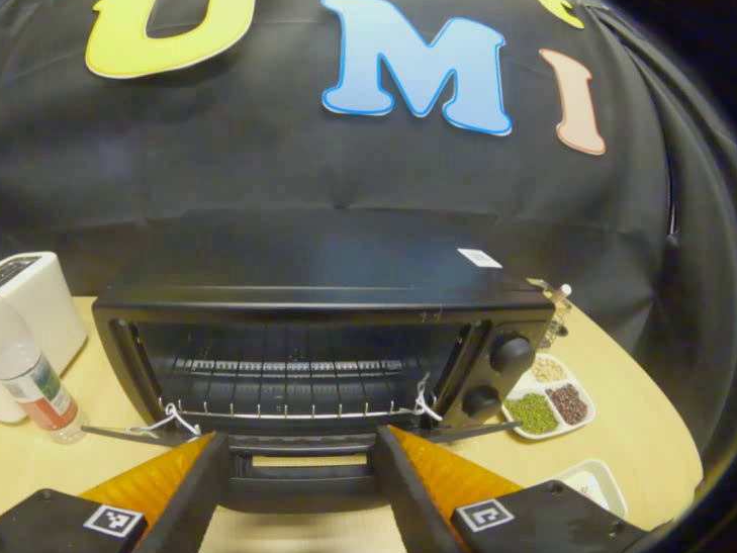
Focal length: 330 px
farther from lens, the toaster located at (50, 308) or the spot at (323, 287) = the toaster located at (50, 308)
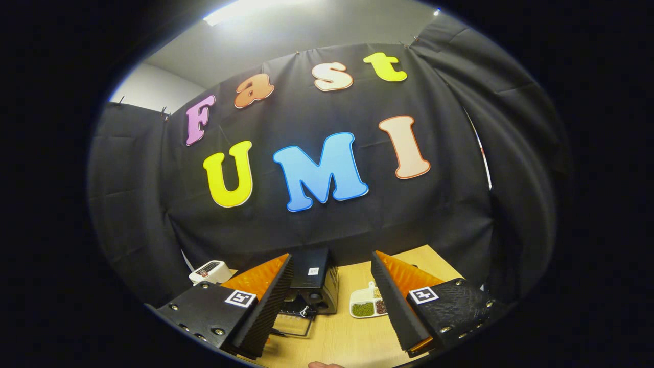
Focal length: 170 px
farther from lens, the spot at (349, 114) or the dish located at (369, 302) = the spot at (349, 114)
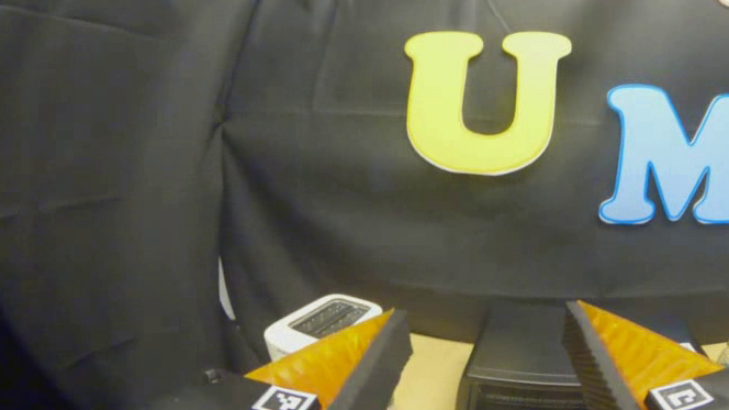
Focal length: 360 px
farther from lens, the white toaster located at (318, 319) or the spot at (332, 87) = the spot at (332, 87)
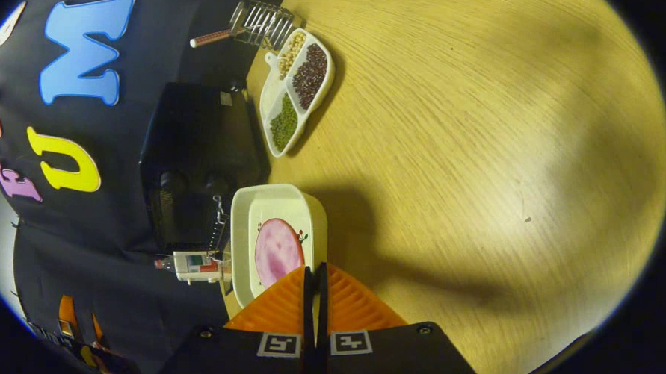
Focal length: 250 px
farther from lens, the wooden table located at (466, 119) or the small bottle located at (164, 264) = the small bottle
